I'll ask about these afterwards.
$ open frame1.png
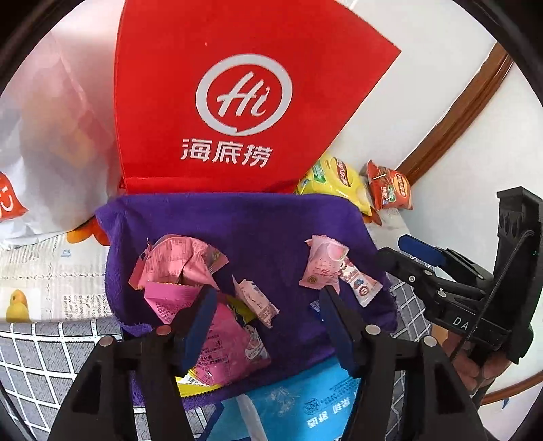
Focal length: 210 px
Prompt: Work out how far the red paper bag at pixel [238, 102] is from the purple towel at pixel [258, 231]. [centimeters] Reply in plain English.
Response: I'd say 16 centimeters.

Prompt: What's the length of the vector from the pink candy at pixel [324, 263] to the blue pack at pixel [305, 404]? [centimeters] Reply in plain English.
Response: Approximately 17 centimeters.

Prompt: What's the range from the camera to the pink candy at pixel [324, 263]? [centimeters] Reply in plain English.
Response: 26 centimeters or so.

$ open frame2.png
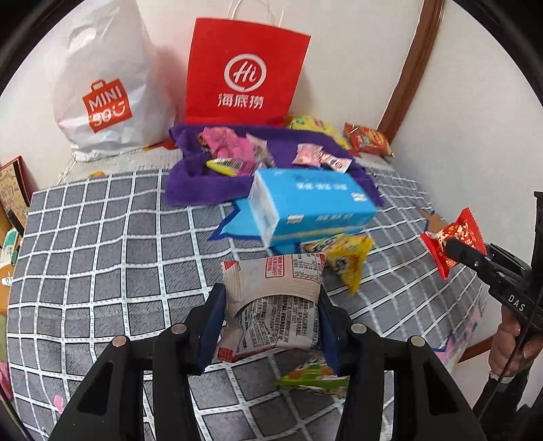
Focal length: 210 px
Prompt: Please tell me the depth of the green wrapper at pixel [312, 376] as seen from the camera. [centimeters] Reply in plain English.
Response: 13 centimeters.

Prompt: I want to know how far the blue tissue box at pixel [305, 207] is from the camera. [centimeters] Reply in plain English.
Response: Somewhere near 22 centimeters.

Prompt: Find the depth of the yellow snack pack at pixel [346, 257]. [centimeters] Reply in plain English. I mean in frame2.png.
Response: Somewhere near 21 centimeters.

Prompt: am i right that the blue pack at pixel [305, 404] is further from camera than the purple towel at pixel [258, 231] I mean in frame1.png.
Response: no

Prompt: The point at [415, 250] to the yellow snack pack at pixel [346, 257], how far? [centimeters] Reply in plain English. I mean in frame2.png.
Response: ~21 centimeters

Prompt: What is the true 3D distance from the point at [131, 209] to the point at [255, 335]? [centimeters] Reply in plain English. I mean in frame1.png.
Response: About 18 centimeters.

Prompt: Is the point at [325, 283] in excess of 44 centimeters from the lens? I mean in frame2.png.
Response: no

